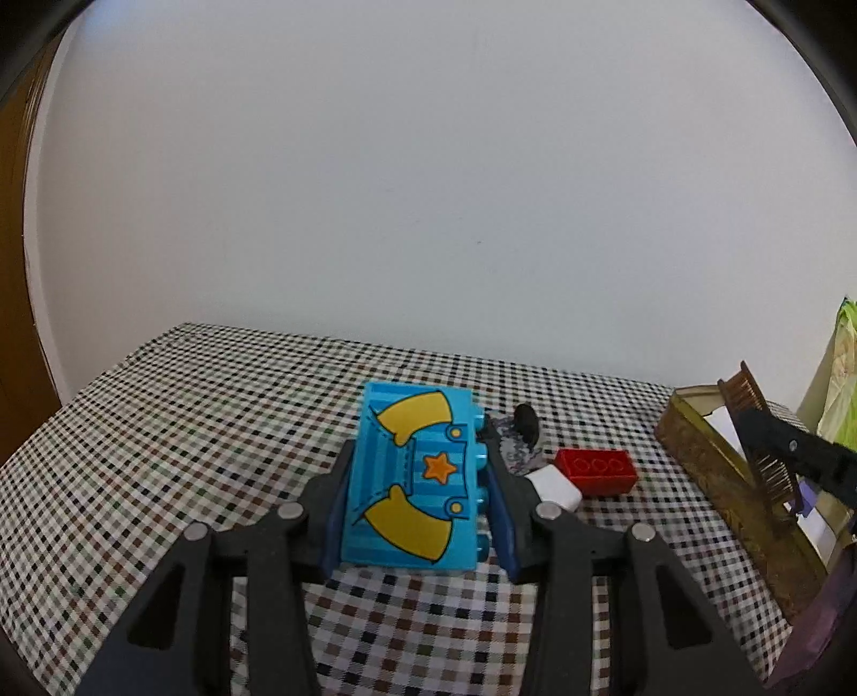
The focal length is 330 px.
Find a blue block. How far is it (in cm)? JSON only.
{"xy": [415, 482], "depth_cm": 9.2}
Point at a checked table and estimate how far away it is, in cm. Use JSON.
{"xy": [177, 429], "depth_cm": 22.7}
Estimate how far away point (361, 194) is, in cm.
35.2
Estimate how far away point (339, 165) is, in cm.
33.5
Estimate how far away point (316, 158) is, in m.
0.333
